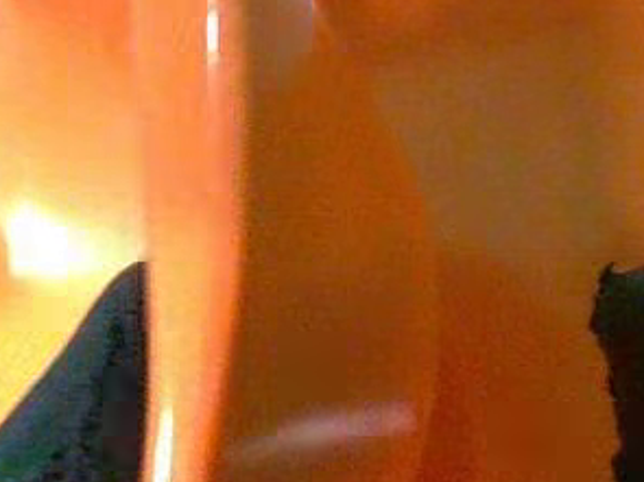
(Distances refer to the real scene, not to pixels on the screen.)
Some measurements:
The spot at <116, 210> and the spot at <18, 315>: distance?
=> about 4.3cm
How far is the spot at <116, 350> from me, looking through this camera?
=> about 7.3cm
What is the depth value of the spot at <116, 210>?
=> about 18.9cm
